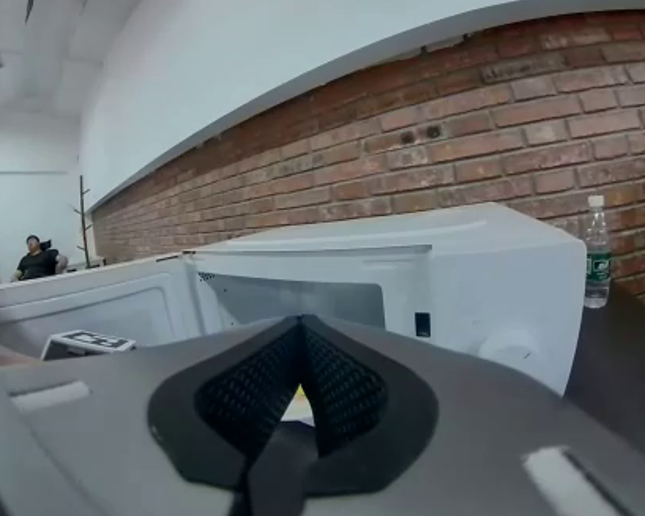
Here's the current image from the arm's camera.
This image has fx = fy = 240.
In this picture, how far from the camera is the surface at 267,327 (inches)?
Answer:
4.1 in from the camera.
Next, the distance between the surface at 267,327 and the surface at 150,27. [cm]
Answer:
Estimated: 208.2 cm.
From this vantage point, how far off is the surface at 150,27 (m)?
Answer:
Approximately 0.894 m.
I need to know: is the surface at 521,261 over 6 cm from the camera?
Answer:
yes
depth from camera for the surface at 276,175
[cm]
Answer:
It's roughly 82.5 cm from the lens.
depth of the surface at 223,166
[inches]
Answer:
37.8 in, roughly.
